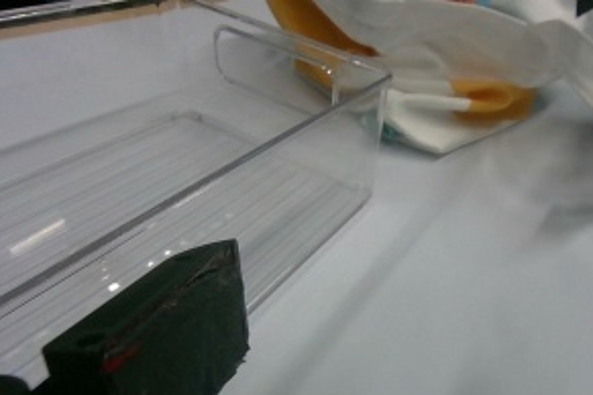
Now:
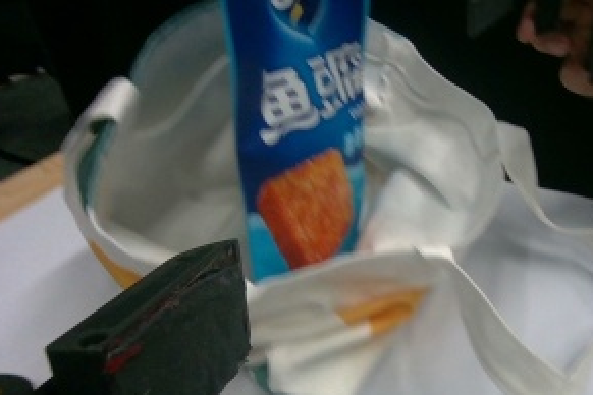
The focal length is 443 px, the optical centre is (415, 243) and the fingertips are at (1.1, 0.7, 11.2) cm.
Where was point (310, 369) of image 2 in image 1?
[415, 115]
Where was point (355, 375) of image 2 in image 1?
[449, 137]
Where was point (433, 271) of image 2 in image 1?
[538, 74]
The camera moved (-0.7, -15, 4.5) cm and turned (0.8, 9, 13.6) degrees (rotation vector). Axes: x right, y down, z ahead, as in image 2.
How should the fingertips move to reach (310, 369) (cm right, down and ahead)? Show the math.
Same point in image 1: (415, 115)
Lens distortion: small
Corrected for the turn = (415, 115) rotated by (-0.8, -9, -13.6) degrees = (316, 131)
Disparity in y = 131 − 369 = -238 px
Pixels from centre = 131 − 243 = -112 px
Depth = (focal length × move down − pixels from centre × move ahead) ÷ disparity = (443 × (-15) − (-112) × 4.5) ÷ (-238) = (-6645 − (-504)) ÷ (-238) = -6141 ÷ (-238) = 25.8 cm
Right of the camera = (x − centre x) × depth ÷ focal length = (310 − 415) × 25.8 ÷ 443 = -6.1 cm
Down from the camera = (y − centre y) × depth ÷ focal length = (369 − 243) × 25.8 ÷ 443 = 7.3 cm
From the fingertips = (right, down, depth) − fingertips = (-6.1, 7.3, 25.8) − (1.1, 0.7, 11.2) = (-7.2, 6.6, 14.6) cm
Between the fingers? no
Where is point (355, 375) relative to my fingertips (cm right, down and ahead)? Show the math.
Same point in image 1: (449, 137)
Lens distortion: small
Corrected for the turn = (449, 137) rotated by (-0.8, -9, -13.6) degrees = (355, 146)
Disparity in y = 146 − 375 = -229 px
Pixels from centre = 146 − 243 = -97 px
Depth = (focal length × move down − pixels from centre × move ahead) ÷ disparity = (443 × (-15) − (-97) × 4.5) ÷ (-229) = (-6645 − (-436.5)) ÷ (-229) = -6208.5 ÷ (-229) = 27.1 cm
Right of the camera = (x − centre x) × depth ÷ focal length = (355 − 415) × 27.1 ÷ 443 = -3.7 cm
Down from the camera = (y − centre y) × depth ÷ focal length = (375 − 243) × 27.1 ÷ 443 = 8.1 cm
From the fingertips = (right, down, depth) − fingertips = (-3.7, 8.1, 27.1) − (1.1, 0.7, 11.2) = (-4.8, 7.4, 15.9) cm
Between the fingers? no
